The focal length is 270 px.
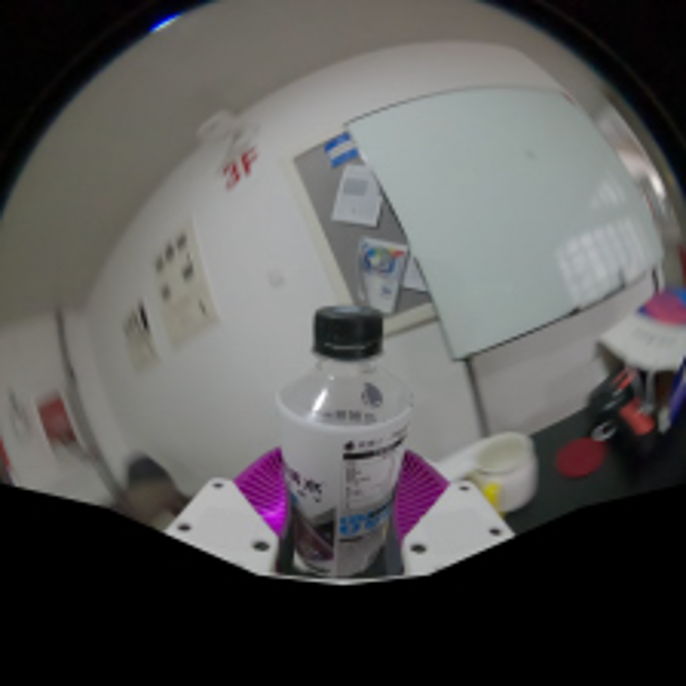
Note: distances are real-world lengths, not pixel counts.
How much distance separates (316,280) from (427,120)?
855 mm

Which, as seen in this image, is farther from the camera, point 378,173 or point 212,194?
point 212,194

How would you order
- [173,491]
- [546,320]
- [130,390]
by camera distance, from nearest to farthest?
[546,320], [173,491], [130,390]

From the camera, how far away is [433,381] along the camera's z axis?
3.720ft

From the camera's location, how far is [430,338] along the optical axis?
1107 mm

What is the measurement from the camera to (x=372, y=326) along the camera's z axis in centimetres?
9.5

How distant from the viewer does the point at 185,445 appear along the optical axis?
1811 mm

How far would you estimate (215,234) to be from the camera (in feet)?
4.417

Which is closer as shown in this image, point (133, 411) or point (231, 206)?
point (231, 206)

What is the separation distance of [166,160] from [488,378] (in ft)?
8.038

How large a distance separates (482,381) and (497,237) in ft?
2.209

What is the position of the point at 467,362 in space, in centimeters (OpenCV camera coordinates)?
(38.3, 6.5, 76.9)

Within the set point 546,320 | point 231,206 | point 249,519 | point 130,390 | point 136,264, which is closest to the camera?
point 249,519

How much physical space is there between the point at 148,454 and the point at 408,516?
3227mm

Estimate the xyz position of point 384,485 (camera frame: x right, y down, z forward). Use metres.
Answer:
(0.017, 0.059, 0.098)

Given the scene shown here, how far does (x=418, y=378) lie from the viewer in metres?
1.154

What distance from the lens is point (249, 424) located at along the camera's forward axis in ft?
4.933

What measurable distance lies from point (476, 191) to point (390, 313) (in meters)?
0.634

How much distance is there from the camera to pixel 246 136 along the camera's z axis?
3.853 feet

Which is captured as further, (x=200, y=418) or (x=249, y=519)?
(x=200, y=418)

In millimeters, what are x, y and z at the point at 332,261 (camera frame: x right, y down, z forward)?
(-50, -360, 1168)

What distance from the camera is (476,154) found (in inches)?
23.25

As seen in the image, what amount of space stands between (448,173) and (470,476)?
0.772 m
